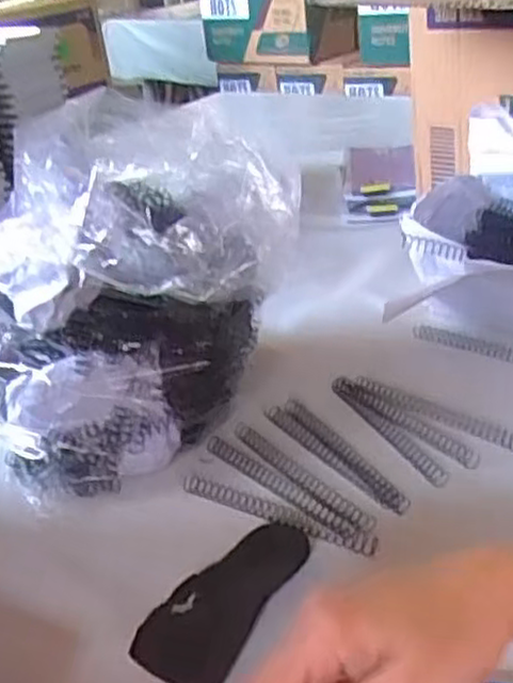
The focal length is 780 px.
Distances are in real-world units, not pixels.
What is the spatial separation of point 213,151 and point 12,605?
33.2cm

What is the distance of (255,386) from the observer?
654 millimetres

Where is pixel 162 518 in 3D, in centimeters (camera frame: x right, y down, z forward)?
(-6.5, 12.2, 54.6)

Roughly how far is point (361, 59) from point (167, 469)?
1.775 meters

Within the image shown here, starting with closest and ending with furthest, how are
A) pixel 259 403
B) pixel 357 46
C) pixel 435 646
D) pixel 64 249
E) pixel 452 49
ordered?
pixel 435 646, pixel 64 249, pixel 259 403, pixel 452 49, pixel 357 46

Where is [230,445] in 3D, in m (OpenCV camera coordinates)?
(-0.019, 0.079, 0.593)

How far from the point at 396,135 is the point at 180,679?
1179 millimetres

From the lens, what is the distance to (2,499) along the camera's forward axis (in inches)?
22.60

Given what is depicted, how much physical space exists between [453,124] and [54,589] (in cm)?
55.9

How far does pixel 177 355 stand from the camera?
541mm

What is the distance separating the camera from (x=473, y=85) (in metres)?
0.728

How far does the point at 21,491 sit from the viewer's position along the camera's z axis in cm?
57.4

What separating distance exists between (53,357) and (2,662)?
0.193 m

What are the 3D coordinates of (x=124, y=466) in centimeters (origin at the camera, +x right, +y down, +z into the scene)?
(-9.5, 9.0, 56.8)

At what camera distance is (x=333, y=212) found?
0.988 meters

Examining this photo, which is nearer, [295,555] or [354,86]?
[295,555]

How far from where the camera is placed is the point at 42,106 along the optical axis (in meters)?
0.854

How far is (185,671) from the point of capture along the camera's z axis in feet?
1.385

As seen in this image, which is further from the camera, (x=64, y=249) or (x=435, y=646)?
(x=64, y=249)

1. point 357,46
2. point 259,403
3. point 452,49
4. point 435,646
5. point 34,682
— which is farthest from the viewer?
point 357,46

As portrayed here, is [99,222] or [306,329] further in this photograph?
[306,329]

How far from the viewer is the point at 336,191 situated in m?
1.048

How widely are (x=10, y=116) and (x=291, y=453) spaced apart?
51.4cm
